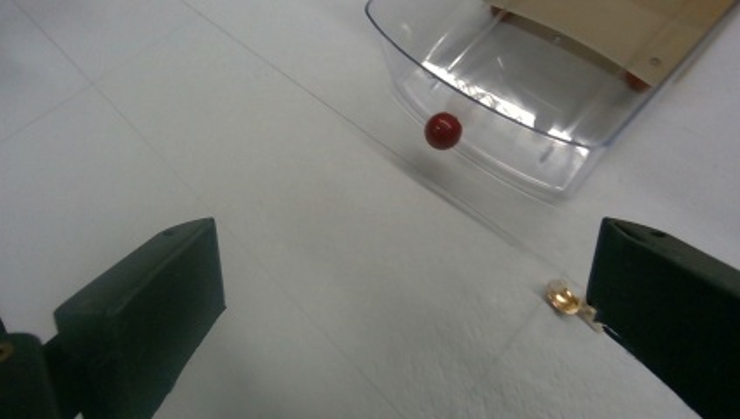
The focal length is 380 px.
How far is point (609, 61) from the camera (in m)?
0.202
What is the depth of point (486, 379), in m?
0.153
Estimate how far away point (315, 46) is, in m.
0.255
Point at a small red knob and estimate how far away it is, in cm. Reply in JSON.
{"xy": [442, 130], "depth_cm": 17.1}
